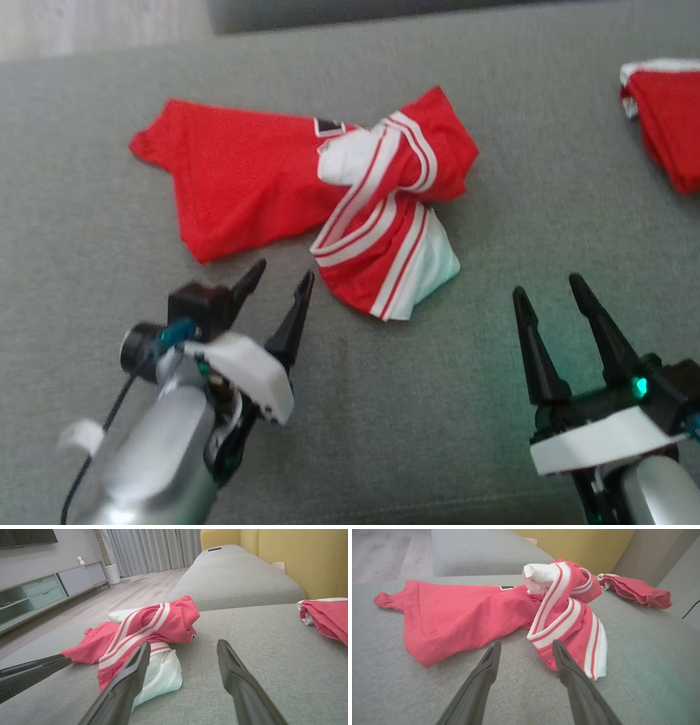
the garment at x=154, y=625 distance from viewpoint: 9 in
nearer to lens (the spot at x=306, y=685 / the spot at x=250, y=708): the spot at x=250, y=708
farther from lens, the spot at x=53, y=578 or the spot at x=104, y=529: the spot at x=104, y=529
